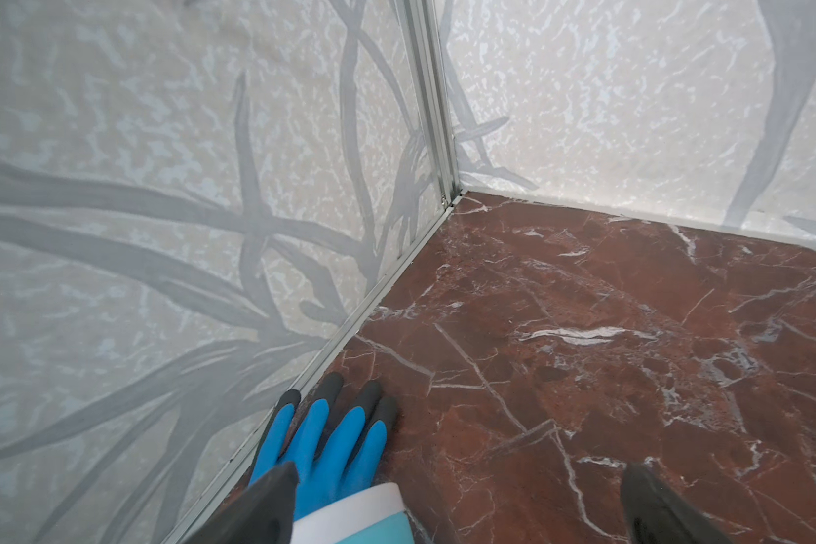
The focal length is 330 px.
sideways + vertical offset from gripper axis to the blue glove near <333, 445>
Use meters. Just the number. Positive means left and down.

+0.096, +0.129

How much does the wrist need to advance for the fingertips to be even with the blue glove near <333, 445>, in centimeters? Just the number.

12.0

